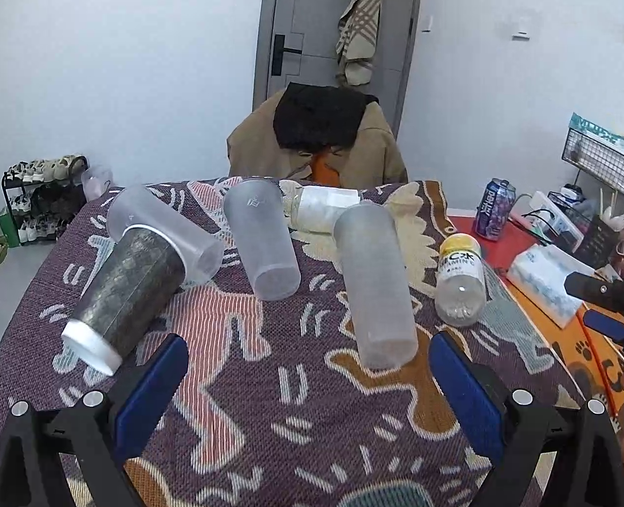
What distance separates the point at x=146, y=410 from the camera? (in centimeters) Round it. Reply in plain English.
The depth is 7cm.
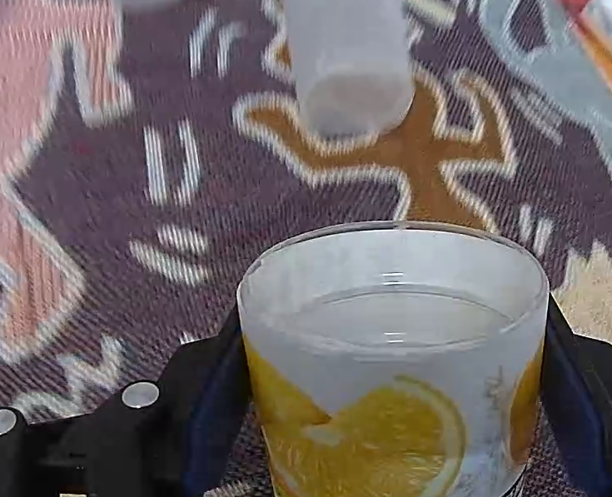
What distance separates the point at x=598, y=460 from the camera? (in centimeters) Round it. Reply in plain English.
The depth is 7cm.
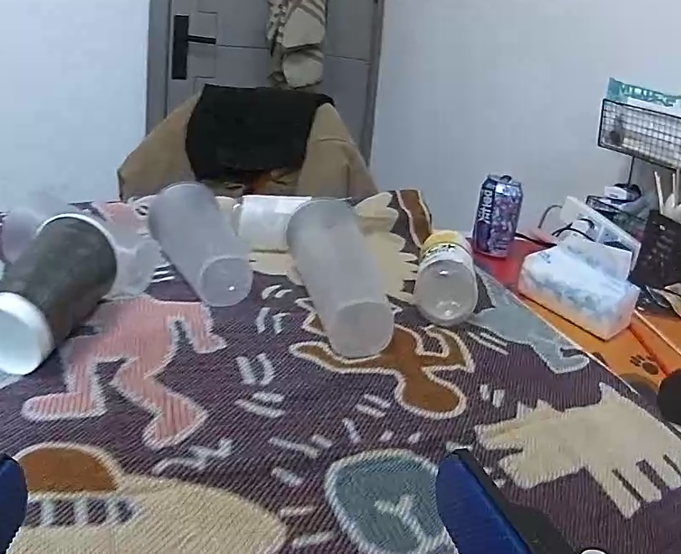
What distance separates the point at x=377, y=552 from the camera? (in centimeters) Round it. Reply in plain English.
The depth is 25cm.
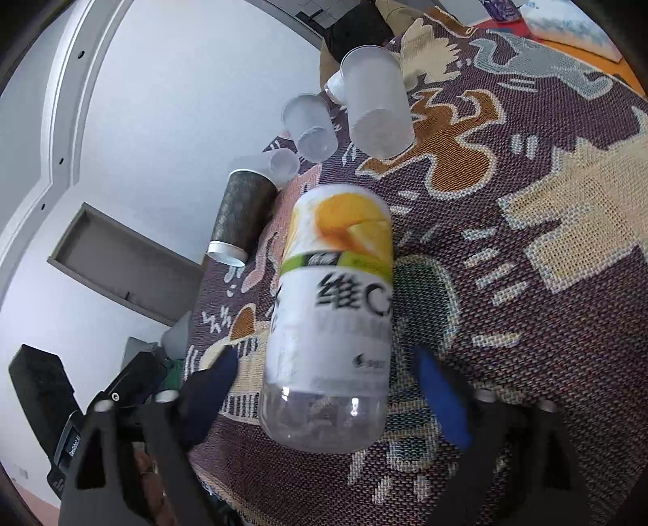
What distance separates the point at x=175, y=219 from the camera? (in centimeters) Round it. Reply in plain English.
The depth is 221cm.
